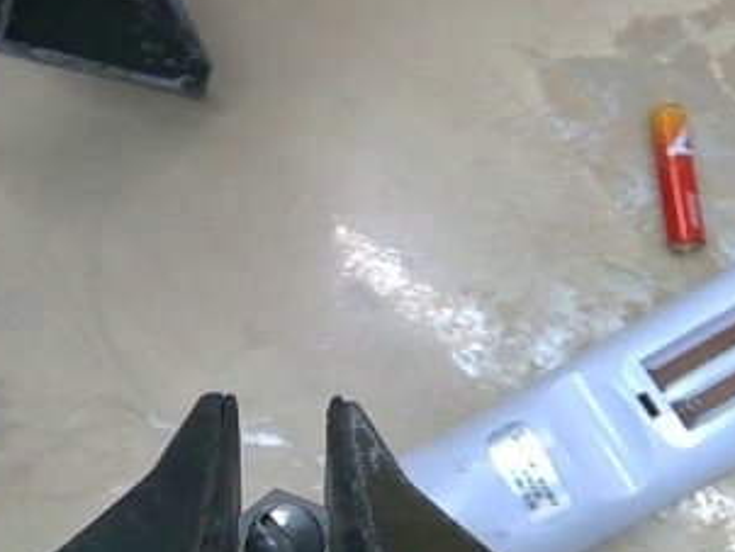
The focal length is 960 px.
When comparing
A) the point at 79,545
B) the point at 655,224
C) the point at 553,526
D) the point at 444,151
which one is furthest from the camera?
the point at 444,151

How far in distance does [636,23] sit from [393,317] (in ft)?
0.391

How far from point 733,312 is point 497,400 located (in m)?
0.067

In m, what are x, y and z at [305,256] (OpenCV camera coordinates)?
(-0.020, -0.006, 0.302)

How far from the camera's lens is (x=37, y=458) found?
0.975 ft

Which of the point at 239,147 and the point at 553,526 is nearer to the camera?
the point at 553,526

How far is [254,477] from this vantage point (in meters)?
0.282

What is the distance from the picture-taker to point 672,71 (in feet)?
0.975

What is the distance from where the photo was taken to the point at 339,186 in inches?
12.11

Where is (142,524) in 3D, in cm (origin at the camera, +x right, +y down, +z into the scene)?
(-2.2, 2.4, 9.2)

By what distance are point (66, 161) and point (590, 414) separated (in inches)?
7.79

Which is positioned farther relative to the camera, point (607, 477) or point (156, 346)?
point (156, 346)

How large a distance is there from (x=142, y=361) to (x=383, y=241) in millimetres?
85

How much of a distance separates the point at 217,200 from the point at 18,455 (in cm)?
10.5

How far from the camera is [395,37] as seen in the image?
321 mm

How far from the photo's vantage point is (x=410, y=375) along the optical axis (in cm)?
28.2

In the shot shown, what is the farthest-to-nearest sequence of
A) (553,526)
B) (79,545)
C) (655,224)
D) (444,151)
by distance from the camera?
(444,151), (655,224), (553,526), (79,545)

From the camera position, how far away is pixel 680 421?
0.244 metres

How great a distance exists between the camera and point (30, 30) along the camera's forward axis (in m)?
0.252

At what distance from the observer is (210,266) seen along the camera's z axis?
0.307 m

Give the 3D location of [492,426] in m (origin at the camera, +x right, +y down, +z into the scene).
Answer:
(0.033, 0.040, 0.255)

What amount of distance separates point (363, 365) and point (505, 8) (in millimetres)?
126
